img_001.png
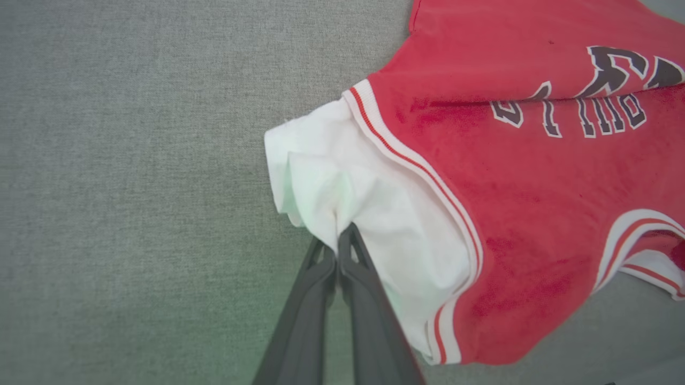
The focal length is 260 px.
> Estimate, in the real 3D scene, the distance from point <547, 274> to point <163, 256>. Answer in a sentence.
That's roughly 19.2 centimetres.
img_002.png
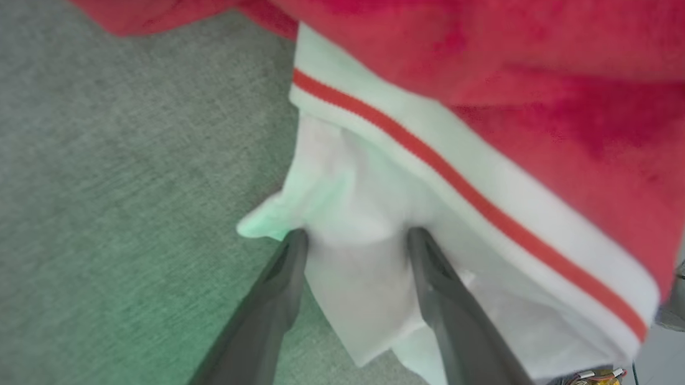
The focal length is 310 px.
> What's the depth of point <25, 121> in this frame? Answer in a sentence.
That's 6.9 centimetres.
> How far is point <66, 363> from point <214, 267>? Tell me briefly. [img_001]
Approximately 7.3 centimetres.
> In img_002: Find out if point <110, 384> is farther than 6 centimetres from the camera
yep
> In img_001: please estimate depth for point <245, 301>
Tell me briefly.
Estimated at 12.1 centimetres.
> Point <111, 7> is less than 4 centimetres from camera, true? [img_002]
nope
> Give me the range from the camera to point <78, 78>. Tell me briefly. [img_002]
6.9 centimetres, roughly.
